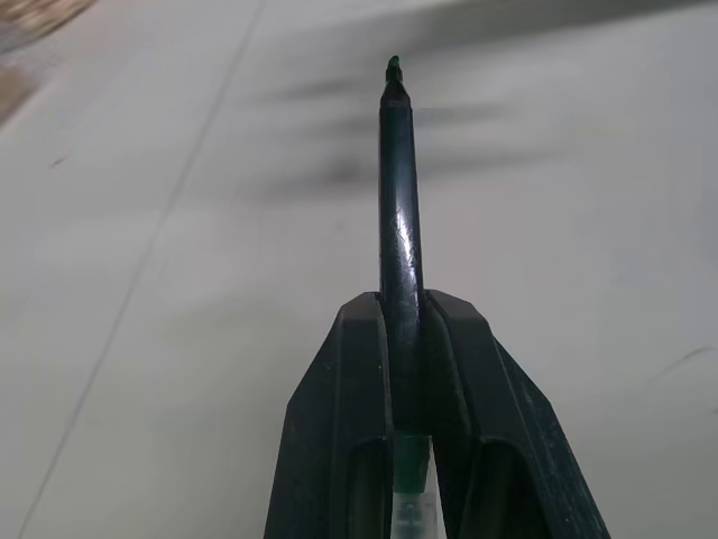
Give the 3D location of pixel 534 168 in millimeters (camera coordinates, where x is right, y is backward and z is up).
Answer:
(78, -195, 45)

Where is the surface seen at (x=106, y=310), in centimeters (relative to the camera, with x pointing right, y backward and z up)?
(-12.6, -22.0, -2.0)

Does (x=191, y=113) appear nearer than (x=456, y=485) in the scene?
No

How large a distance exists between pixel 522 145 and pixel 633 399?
0.120 metres

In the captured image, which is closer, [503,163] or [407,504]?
[407,504]

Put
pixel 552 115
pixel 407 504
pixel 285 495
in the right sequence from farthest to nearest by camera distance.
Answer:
pixel 552 115
pixel 407 504
pixel 285 495

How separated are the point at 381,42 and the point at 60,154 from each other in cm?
24.4

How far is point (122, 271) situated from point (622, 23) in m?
0.295

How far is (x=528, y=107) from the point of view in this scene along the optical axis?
21.7cm

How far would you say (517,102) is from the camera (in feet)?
0.724

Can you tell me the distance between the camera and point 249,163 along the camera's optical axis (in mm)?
253

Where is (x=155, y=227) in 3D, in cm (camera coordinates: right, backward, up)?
(-11.3, -24.5, 2.4)

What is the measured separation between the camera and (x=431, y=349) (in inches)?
3.17

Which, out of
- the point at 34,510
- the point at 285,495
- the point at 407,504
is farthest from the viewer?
the point at 34,510

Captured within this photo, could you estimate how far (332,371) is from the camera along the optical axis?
70 mm

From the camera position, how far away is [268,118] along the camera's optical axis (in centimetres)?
27.2

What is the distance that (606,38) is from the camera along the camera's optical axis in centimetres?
22.9

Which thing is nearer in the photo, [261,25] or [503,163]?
[503,163]

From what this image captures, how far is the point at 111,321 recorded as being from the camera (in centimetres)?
21.5

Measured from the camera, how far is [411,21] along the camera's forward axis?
0.287 m

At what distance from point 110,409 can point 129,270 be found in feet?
0.249

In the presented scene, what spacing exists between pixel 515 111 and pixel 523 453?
0.198 metres

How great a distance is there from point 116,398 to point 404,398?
0.160 meters
